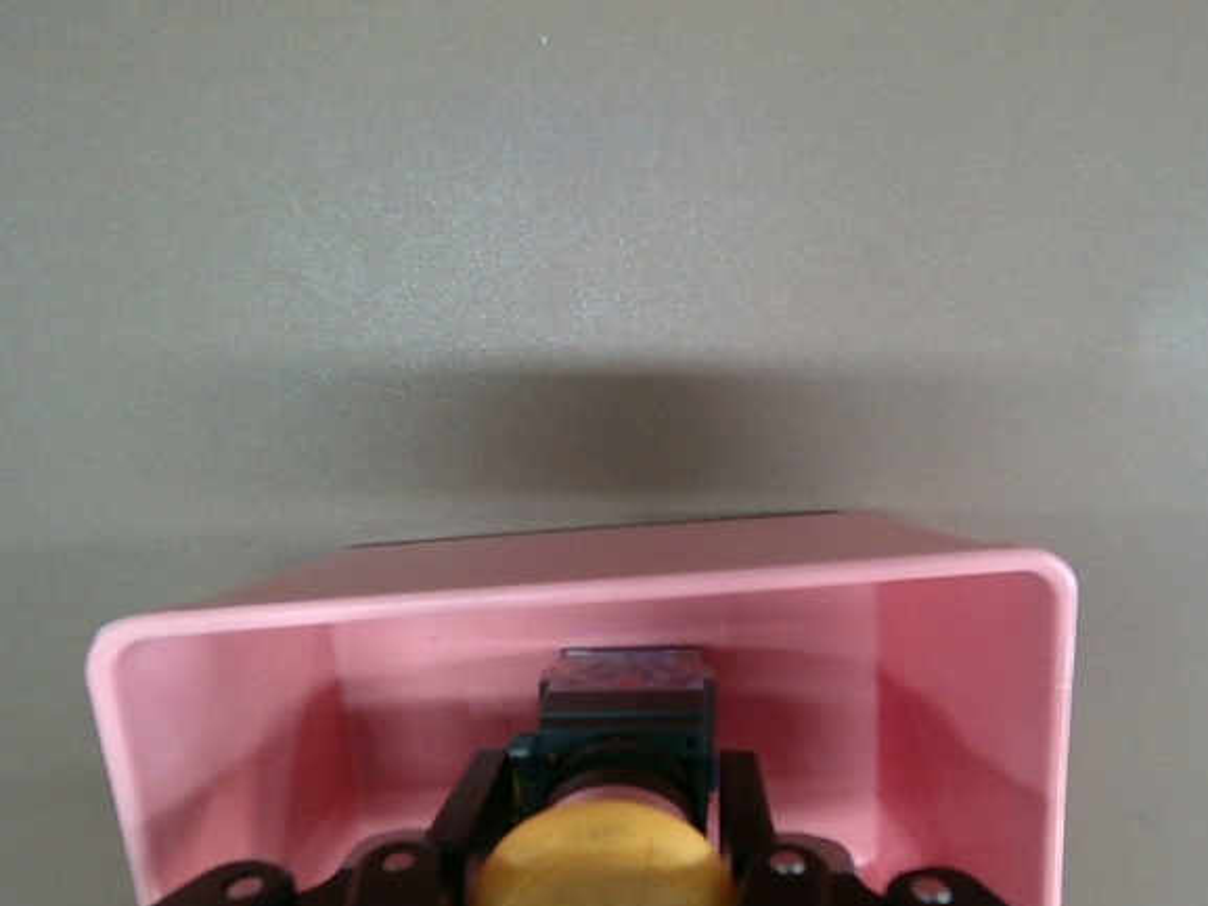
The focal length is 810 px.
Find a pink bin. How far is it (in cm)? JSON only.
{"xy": [296, 716], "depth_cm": 16.2}
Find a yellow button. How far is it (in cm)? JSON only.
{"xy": [601, 904], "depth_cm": 11.2}
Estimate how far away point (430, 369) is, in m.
0.173
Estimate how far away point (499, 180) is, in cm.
16.8
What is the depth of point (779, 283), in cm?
17.7
